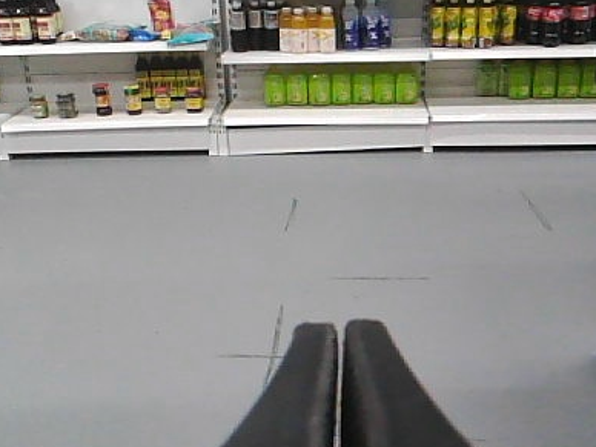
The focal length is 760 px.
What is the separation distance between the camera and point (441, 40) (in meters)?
3.156

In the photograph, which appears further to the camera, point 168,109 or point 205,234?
point 168,109

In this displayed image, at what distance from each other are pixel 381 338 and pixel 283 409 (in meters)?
0.024

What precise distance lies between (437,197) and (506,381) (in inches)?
44.13

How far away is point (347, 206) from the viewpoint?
2.661 m

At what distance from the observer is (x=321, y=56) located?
10.226 feet

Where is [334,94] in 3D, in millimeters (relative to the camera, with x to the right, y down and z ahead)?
(157, -567, 3305)

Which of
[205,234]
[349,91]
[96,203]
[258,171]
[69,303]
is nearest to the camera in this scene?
[69,303]

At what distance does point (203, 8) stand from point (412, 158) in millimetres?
1175

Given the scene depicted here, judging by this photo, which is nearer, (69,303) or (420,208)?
(69,303)

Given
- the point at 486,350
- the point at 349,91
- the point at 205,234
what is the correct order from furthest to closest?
the point at 349,91
the point at 205,234
the point at 486,350

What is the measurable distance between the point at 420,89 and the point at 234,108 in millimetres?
840

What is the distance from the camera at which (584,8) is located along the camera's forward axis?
3.054 metres

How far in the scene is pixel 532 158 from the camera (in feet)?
9.997

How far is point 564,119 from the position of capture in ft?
10.110

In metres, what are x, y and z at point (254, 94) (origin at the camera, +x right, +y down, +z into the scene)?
(-0.206, -0.603, 3.532)

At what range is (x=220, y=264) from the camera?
227.4cm

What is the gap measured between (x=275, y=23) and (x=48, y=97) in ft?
3.735

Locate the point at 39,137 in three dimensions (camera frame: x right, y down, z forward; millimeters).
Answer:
(-1085, -363, 3247)

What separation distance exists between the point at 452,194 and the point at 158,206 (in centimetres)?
105.5

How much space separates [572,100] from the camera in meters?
3.263

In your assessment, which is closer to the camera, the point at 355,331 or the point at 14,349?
the point at 355,331

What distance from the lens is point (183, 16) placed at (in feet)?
11.201
